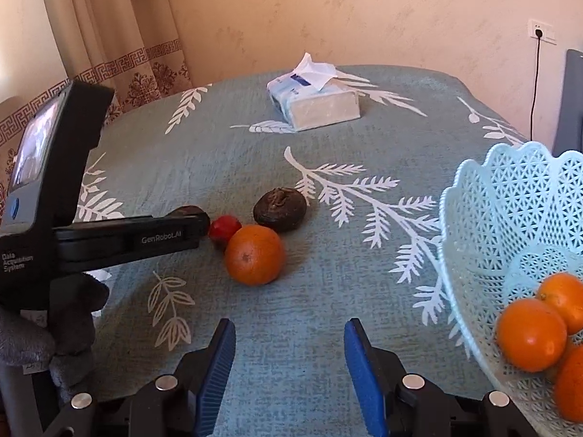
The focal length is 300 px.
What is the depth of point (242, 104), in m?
0.443
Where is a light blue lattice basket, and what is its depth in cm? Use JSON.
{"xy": [524, 216], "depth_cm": 17.0}
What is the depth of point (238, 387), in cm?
14.9
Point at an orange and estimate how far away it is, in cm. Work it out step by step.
Pixel: (254, 257)
Edges: (226, 247), (284, 263)
Size in pixels = sqrt((284 - 226)**2 + (263 - 247)**2) = 60 px
Real size ~ 3.8 cm
Depth = focal length * real size / size in pixels = 300 * 3.8 / 60 = 19.0 cm
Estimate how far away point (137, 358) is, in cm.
17.0
